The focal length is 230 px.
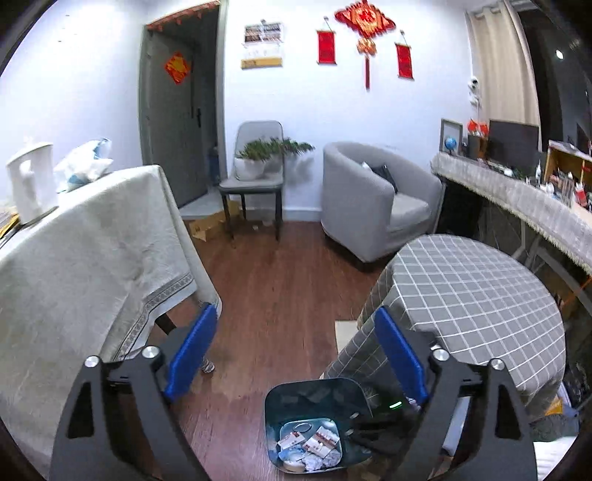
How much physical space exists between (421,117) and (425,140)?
0.199m

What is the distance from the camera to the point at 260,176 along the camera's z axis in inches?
57.36

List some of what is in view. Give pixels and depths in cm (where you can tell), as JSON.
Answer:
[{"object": "grey armchair", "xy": [370, 200], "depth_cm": 104.6}, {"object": "white cloth", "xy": [85, 259]}, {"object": "dark teal trash bin", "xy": [348, 392], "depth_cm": 45.9}, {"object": "plant", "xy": [255, 170], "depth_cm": 139.3}, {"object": "round checked table", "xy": [481, 296], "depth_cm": 32.9}, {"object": "white kettle", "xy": [32, 181]}]

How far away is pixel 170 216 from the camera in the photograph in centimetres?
41.8

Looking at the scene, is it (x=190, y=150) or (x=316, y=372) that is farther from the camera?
(x=190, y=150)

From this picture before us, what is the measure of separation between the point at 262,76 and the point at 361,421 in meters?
1.909

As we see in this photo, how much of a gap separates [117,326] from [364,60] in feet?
6.551

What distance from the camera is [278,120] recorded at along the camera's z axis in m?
1.539

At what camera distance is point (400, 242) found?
1.233 meters

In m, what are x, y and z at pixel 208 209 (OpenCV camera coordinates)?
(-0.869, -0.358, 2.188)

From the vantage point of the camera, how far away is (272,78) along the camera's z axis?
1.373 m

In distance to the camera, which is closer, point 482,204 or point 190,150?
point 482,204

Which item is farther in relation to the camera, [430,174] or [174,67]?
[174,67]

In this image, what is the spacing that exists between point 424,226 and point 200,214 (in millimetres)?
1945

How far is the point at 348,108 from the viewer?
1.458 m

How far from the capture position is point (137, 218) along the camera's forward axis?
330 mm

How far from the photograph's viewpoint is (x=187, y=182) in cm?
235.6

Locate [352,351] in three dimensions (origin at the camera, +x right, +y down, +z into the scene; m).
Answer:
(0.131, 0.240, 0.460)
